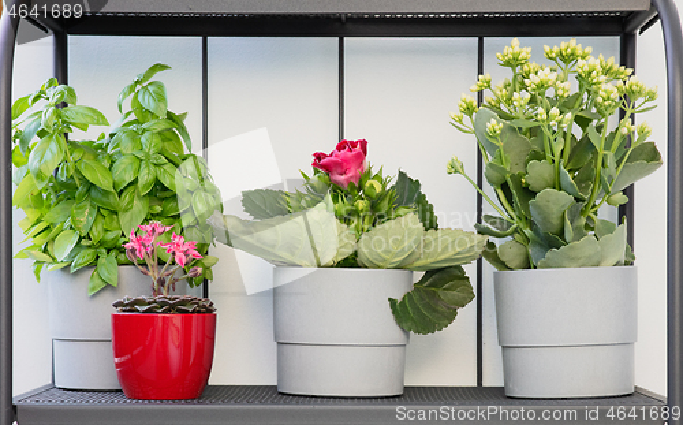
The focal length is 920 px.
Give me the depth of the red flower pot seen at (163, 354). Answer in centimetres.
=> 87.9
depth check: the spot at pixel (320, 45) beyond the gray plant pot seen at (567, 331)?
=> Yep.
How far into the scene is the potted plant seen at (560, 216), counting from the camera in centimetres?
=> 89.3
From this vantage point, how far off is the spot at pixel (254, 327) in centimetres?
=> 109.3
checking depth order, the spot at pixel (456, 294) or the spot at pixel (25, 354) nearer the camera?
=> spot at pixel (456, 294)
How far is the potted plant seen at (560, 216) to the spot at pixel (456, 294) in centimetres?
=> 13.3
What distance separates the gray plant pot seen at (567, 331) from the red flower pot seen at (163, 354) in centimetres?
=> 39.0
